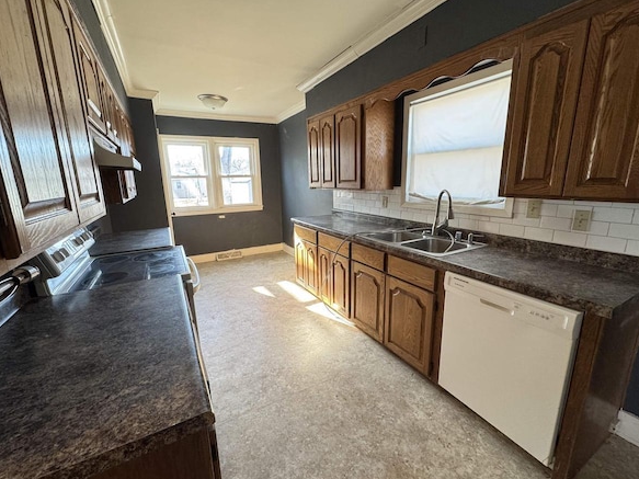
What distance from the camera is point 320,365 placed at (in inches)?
87.7

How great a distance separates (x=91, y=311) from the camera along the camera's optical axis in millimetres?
1139

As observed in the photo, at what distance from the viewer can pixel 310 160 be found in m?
3.57

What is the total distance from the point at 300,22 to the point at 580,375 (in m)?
2.82

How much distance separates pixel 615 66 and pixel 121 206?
4.36 meters

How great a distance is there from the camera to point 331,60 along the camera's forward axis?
2998 mm

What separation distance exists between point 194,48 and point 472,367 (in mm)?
3356

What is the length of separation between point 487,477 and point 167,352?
1.61m

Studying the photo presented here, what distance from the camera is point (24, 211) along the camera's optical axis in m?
0.64

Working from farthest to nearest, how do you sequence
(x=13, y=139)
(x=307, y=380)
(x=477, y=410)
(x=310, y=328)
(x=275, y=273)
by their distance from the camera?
(x=275, y=273) → (x=310, y=328) → (x=307, y=380) → (x=477, y=410) → (x=13, y=139)

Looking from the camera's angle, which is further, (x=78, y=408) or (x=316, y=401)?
(x=316, y=401)

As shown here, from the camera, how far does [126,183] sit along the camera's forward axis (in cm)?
242

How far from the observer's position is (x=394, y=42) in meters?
2.41

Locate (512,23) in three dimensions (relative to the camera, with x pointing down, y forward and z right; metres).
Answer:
(-1.23, 1.65, 1.10)

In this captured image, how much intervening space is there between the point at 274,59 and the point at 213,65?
2.16 feet

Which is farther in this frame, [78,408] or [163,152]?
[163,152]

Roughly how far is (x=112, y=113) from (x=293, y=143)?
3.10 meters

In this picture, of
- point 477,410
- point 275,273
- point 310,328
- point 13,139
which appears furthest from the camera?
point 275,273

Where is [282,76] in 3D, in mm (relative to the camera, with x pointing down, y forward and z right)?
(-1928, 3355, -443)

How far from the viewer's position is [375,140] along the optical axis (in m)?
2.71

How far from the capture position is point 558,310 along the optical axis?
1238 millimetres

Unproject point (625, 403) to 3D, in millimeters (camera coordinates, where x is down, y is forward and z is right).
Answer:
(898, 1578, 1666)

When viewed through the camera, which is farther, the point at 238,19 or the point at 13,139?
the point at 238,19
